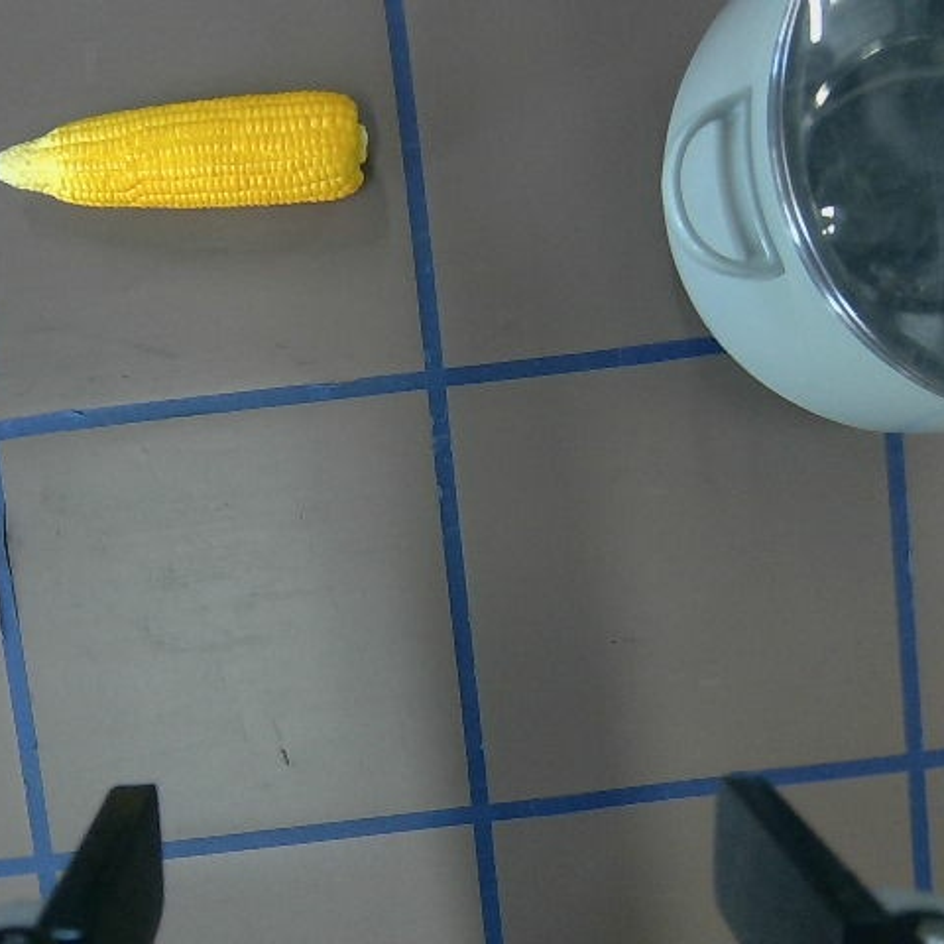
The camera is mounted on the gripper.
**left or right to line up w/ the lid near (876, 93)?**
Right.

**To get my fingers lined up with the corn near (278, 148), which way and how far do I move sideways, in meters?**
Left 0.051 meters.

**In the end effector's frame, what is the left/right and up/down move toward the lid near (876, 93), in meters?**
Right 0.233 meters, then up 0.209 meters.

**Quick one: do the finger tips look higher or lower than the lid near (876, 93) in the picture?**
Lower.

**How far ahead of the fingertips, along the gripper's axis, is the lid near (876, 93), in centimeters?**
Approx. 29.2 centimeters.

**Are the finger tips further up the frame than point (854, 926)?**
Yes.

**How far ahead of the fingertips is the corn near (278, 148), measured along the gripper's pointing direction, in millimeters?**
Approx. 290 millimeters.

